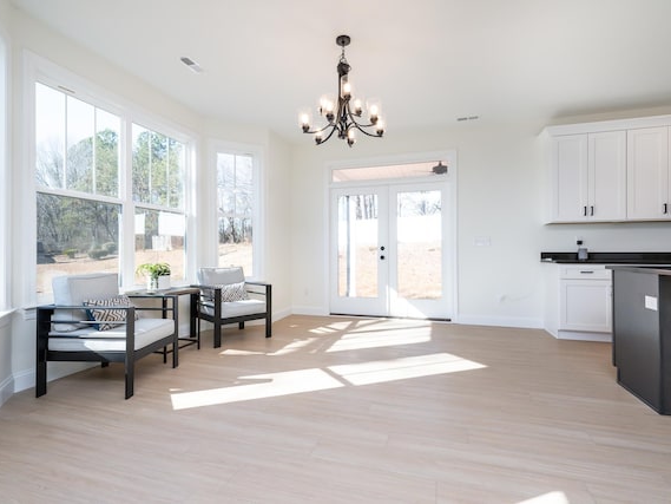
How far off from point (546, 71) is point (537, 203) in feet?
6.19

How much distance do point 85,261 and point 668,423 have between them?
4570 millimetres

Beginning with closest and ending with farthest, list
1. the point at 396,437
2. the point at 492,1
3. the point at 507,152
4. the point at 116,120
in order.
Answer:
the point at 396,437
the point at 492,1
the point at 116,120
the point at 507,152

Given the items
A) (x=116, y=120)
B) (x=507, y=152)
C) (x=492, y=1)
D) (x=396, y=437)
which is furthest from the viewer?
(x=507, y=152)

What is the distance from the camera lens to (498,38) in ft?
9.84

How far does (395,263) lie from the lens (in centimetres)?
554

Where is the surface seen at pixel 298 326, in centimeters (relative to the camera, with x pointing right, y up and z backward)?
(-51, -104, -502)

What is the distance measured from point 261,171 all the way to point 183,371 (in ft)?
9.98

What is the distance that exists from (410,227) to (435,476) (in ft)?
13.4

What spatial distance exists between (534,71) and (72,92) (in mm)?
4296

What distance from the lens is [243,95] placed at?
4.12 m

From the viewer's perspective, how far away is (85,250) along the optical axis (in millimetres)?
3281

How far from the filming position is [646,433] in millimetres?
2114

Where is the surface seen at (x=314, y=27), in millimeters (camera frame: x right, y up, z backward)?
(-170, 1770, -2848)

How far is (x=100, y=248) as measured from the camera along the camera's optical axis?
135 inches

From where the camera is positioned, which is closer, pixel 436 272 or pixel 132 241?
pixel 132 241

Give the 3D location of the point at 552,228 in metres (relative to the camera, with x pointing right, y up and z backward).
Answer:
(2.89, 0.31, -4.85)

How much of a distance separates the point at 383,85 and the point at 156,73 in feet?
7.68

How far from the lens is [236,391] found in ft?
8.97

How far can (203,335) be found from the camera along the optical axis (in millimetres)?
4523

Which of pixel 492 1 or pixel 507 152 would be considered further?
pixel 507 152

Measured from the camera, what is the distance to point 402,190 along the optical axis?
551 cm

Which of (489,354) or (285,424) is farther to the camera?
(489,354)
